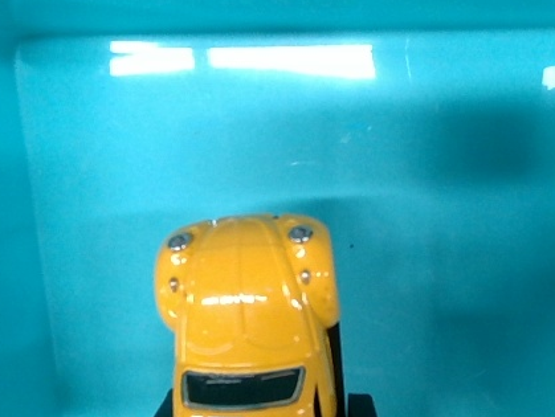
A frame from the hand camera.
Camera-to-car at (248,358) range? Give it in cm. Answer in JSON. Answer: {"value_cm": 11.9}
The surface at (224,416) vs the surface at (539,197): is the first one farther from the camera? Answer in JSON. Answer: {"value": false}
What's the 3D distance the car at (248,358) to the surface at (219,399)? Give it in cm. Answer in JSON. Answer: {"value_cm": 1.1}
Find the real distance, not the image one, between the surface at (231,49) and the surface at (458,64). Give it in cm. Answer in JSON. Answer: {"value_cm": 8.1}
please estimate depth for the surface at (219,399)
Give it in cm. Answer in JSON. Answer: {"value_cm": 11.6}
